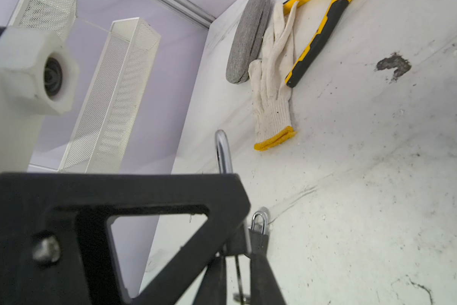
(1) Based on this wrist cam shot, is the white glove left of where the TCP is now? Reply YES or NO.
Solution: NO.
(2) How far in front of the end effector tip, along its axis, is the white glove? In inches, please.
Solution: 11.4 inches.
